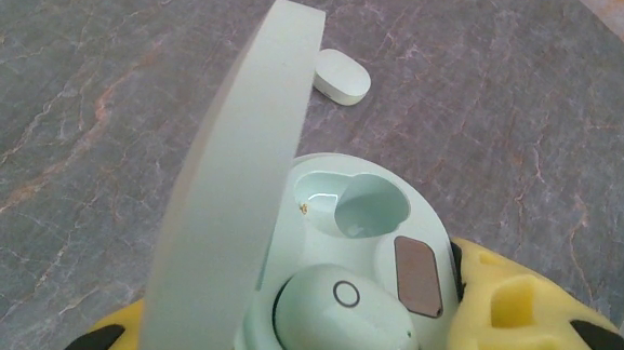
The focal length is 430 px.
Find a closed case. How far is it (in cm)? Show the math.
Pixel: (343, 77)
Opposite edges: (326, 96), (352, 59)
Size in the image = sqrt((352 - 326)^2 + (96 - 59)^2) = 45 px
Real size: about 4.4 cm
Depth = focal length * real size / size in the image = 430 * 4.4 / 45 = 42.0 cm
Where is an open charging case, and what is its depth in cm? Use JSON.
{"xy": [369, 248], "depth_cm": 7.9}
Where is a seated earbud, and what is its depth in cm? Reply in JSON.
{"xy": [346, 323], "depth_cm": 6.1}
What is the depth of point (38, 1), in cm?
35.8
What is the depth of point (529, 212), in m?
0.42
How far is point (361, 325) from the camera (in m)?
0.06
